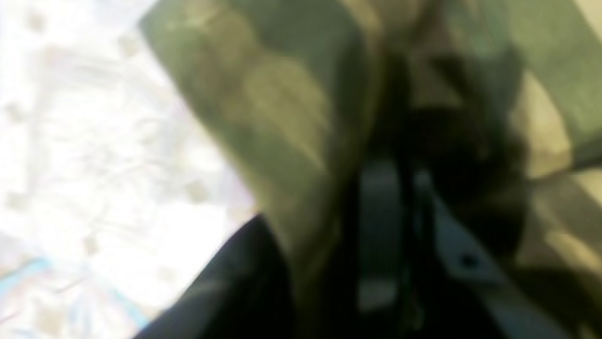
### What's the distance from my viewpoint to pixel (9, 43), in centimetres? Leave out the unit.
18.7

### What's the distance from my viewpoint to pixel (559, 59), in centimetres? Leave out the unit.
11.6

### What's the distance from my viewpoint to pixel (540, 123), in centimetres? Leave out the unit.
11.9

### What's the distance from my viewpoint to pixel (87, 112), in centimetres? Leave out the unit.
18.1

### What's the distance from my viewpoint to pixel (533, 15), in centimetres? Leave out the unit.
11.7

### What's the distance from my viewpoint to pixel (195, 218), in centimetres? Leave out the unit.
17.5

